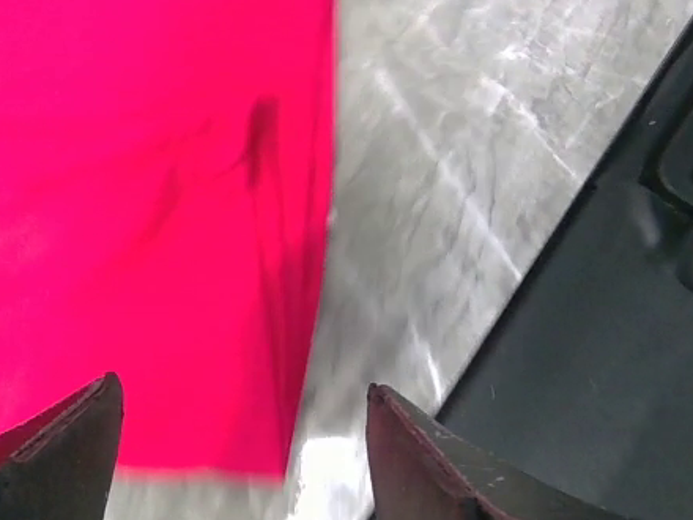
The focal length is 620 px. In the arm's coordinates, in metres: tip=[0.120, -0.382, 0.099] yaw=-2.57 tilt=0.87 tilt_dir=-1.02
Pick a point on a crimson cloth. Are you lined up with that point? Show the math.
Crimson cloth: at (51, 153)
Where the gripper would land if lowered straight down: (248, 370)
Offset right in the picture: about -0.071 m
Offset up in the picture: about 0.078 m
Picture right, in the arm's axes = (cos(yaw), sin(yaw)) = (cos(-2.57), sin(-2.57)) = (-0.841, -0.541)
Picture up, in the arm's axes = (-sin(yaw), cos(yaw)) = (0.541, -0.841)
Move = offset right * picture right + offset up * picture up = -0.071 * (-0.841, -0.541) + 0.078 * (0.541, -0.841) = (0.102, -0.027) m
Target = tip + move = (0.120, -0.382) + (0.102, -0.027) = (0.222, -0.409) m
Distance to move = sqrt(0.102^2 + (-0.027)^2) = 0.106 m
Lined up (within 0.02 m)? 0.106 >= 0.02, so no
